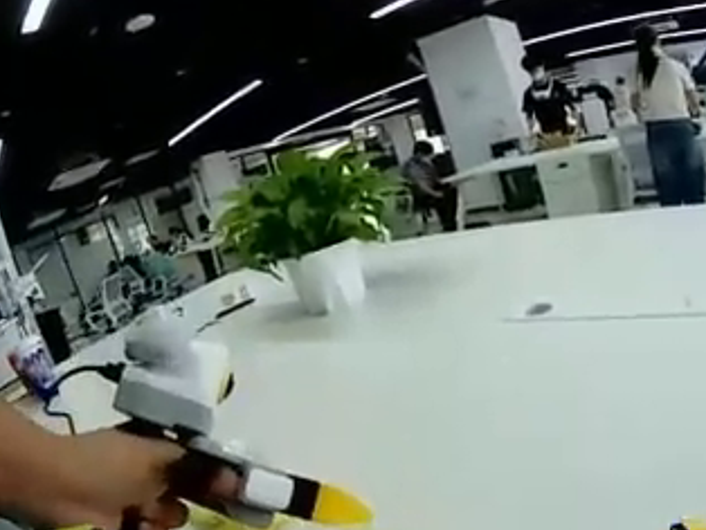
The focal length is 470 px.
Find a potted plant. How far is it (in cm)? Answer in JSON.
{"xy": [302, 221], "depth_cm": 81.6}
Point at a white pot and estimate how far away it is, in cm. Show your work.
Pixel: (327, 277)
Edge pixels: (297, 291), (361, 270)
Size in pixels = √((361 - 297)² + (291 - 270)²) = 67 px
Actual size ≈ 13.4 cm
Distance from the camera = focal length · actual size / size in pixels = 470 · 13.4 / 67 = 94.0 cm
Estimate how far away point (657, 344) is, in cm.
45.3
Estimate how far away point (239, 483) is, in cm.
26.5
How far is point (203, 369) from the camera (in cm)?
28.0
